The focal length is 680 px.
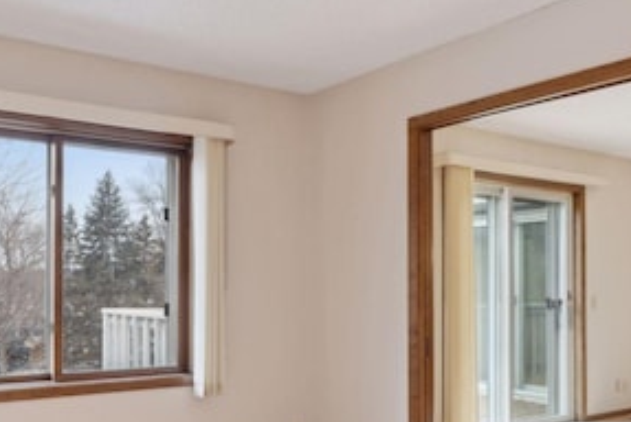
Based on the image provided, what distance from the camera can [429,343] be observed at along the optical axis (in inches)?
154

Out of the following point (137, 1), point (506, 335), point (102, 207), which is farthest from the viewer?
point (506, 335)

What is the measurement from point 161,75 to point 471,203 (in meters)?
2.74

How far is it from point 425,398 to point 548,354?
129 inches

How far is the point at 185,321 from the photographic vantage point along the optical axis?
154 inches

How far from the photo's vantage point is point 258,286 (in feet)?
13.8

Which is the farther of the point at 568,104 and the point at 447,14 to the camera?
the point at 568,104

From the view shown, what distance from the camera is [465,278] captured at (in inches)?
215

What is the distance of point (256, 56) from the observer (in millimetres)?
3823

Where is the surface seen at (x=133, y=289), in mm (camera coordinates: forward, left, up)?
(3726, 1044, -444)

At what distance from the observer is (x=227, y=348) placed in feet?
13.1

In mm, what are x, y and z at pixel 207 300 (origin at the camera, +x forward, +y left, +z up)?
(3792, 620, -509)

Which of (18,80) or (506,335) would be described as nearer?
(18,80)

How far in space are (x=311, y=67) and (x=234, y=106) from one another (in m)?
0.51

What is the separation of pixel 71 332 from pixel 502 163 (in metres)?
3.86

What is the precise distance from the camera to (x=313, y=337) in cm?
445

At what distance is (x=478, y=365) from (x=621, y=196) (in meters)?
2.65

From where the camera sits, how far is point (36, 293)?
3.29m

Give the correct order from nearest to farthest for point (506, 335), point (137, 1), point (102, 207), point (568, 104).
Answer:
point (137, 1), point (102, 207), point (568, 104), point (506, 335)

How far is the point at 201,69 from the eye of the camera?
395 centimetres

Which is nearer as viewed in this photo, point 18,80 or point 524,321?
point 18,80

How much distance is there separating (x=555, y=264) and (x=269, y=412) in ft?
12.0

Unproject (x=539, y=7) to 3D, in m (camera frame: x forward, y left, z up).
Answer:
(3.47, -0.96, 0.89)
